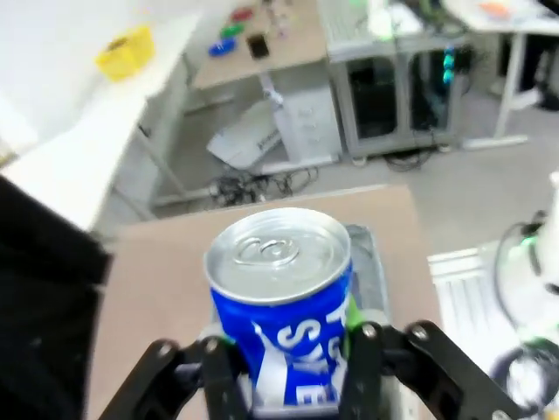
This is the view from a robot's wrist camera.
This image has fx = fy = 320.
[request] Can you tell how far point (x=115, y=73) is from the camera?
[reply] 142.1 centimetres.
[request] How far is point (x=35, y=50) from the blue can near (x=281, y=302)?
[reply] 195.8 centimetres.
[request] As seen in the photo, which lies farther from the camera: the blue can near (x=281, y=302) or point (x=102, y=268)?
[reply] Point (x=102, y=268).
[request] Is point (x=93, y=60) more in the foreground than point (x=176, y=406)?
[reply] No.
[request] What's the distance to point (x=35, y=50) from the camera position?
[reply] 118.3 centimetres.
